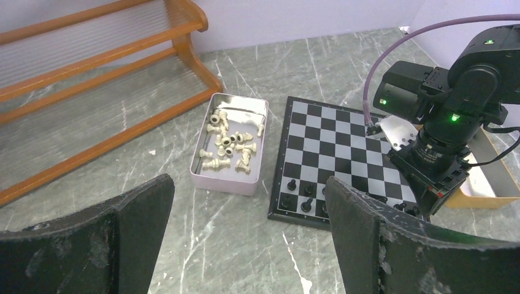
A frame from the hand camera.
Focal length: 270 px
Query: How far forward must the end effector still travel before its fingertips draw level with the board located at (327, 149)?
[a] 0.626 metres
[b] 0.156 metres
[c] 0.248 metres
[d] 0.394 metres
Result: c
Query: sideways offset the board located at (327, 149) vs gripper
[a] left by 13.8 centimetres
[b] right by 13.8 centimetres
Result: b
